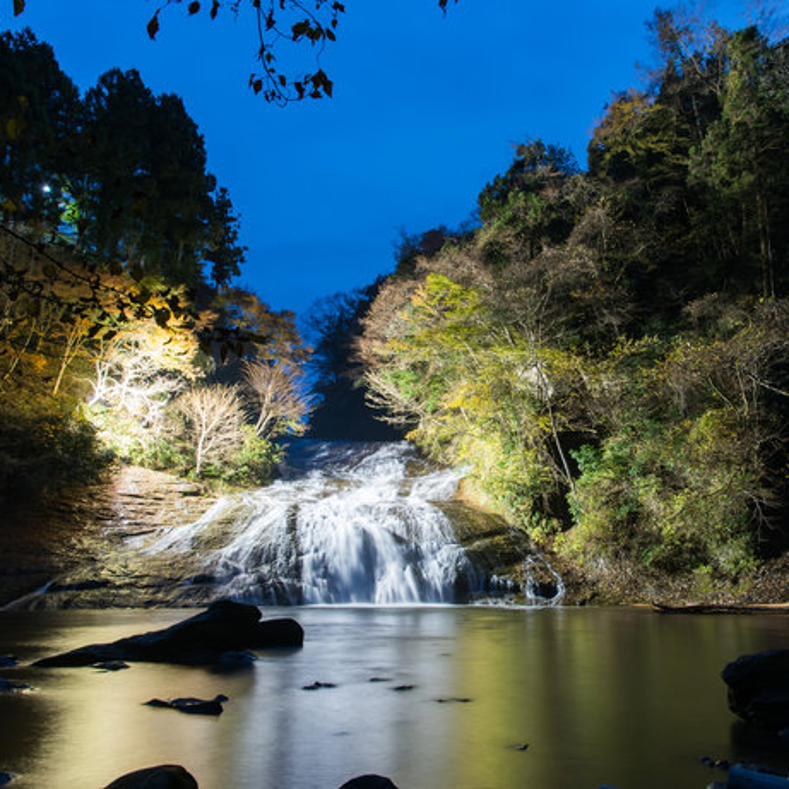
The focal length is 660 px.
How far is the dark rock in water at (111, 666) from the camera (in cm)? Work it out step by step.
Edges: (92, 667), (130, 667)
Physical span ≈ 36.8 cm
Span in the image = 130 − 92 = 38 px
Depth = focal length × physical span ÷ span in the image = 660 × 36.8 ÷ 38 = 639.2 cm
